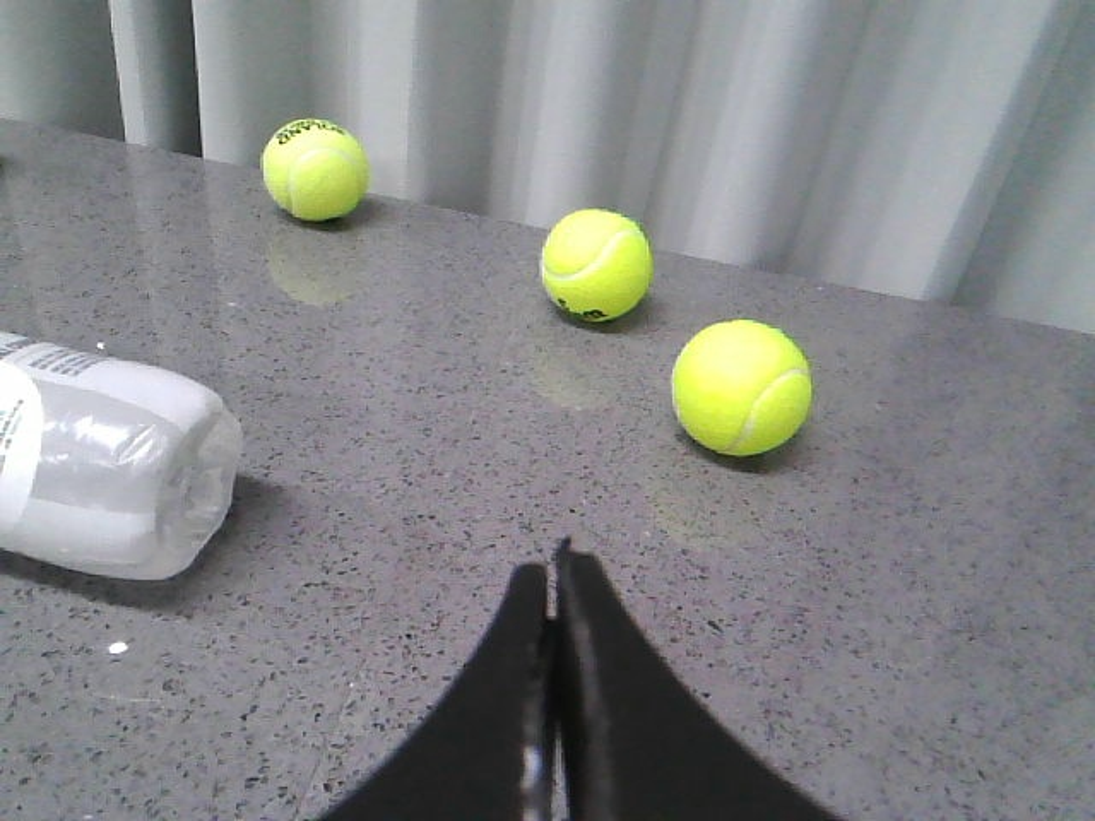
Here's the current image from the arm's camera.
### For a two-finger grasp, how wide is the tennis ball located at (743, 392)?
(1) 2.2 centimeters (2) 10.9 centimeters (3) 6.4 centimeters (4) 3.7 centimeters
3

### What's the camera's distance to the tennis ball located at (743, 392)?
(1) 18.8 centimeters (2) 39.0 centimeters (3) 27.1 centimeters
2

